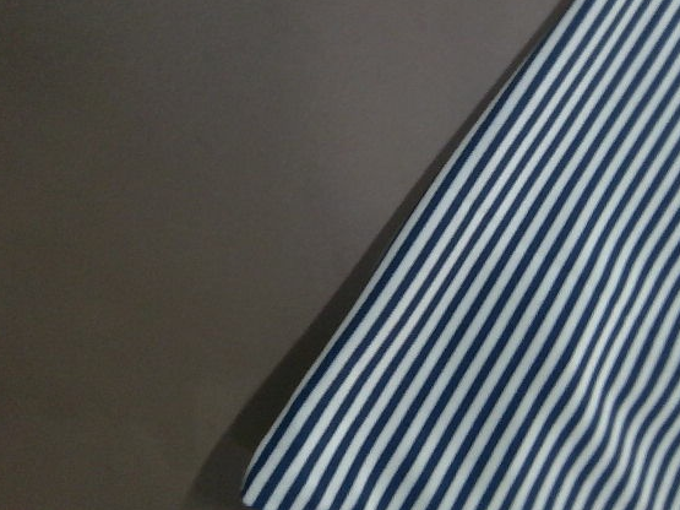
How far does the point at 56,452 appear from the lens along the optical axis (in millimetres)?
169

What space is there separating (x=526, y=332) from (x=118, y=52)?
0.155 meters

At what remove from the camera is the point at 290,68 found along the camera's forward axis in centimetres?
17.8

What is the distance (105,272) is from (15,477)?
0.216ft

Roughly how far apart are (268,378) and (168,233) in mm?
54

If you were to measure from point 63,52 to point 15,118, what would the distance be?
2.5 cm

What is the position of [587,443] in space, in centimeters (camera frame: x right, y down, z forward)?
(7.8, 5.9, 17.9)

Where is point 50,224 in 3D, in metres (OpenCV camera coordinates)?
(-0.088, -0.009, 0.173)

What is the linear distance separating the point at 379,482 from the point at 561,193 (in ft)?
0.352

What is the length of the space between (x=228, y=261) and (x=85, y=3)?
0.304ft

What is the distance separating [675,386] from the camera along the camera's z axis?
18.7cm

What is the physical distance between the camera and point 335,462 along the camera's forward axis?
6.72 inches

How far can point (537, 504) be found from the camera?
6.93 inches

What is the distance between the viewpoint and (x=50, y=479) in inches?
6.64

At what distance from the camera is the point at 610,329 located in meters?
0.185

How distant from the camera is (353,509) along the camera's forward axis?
171 mm

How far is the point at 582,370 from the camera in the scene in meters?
0.181

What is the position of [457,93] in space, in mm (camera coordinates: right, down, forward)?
(37, -51, 180)
